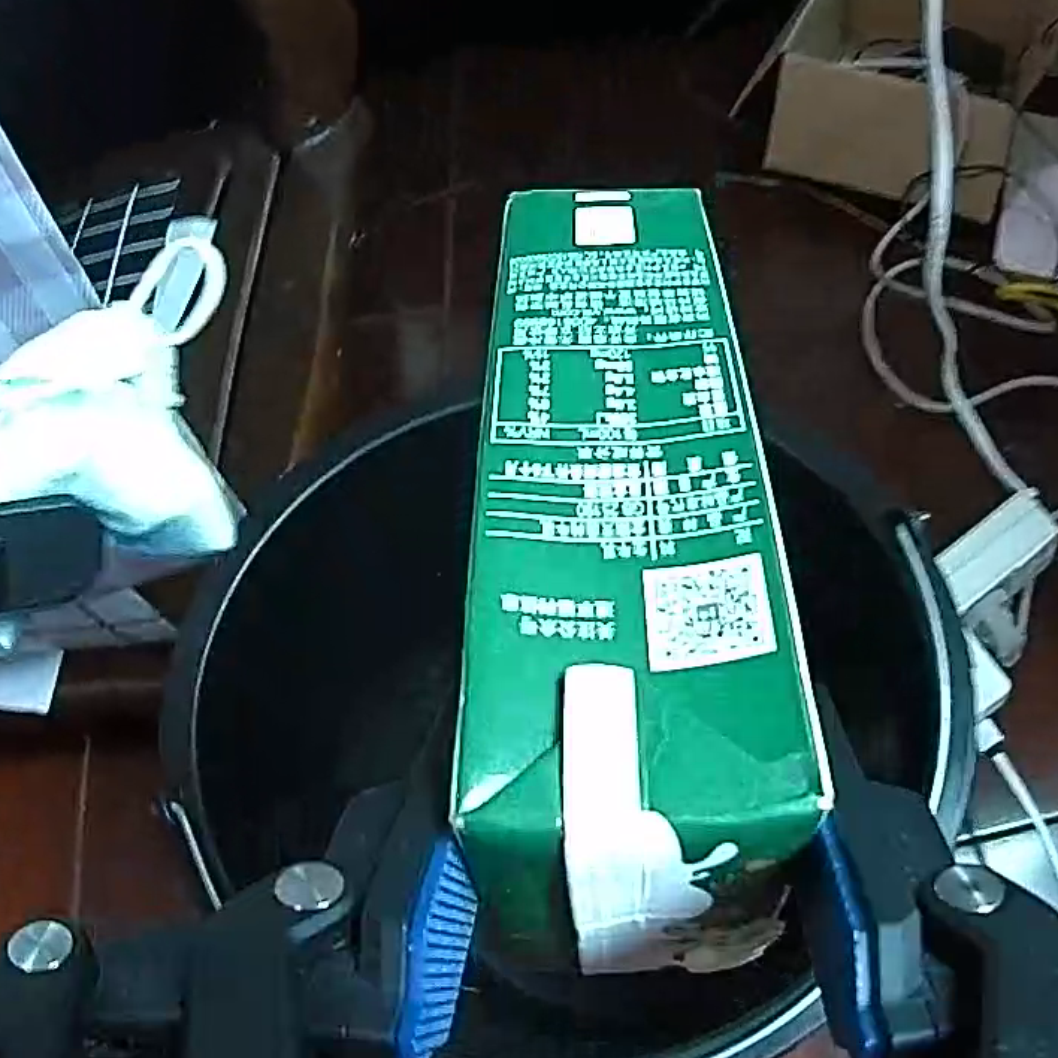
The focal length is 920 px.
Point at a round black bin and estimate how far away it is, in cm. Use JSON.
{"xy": [317, 664], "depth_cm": 32.9}
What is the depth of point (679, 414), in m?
0.124
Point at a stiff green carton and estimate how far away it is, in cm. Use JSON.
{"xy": [640, 765], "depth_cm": 8.7}
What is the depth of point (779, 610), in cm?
10.1
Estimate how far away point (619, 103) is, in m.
0.838
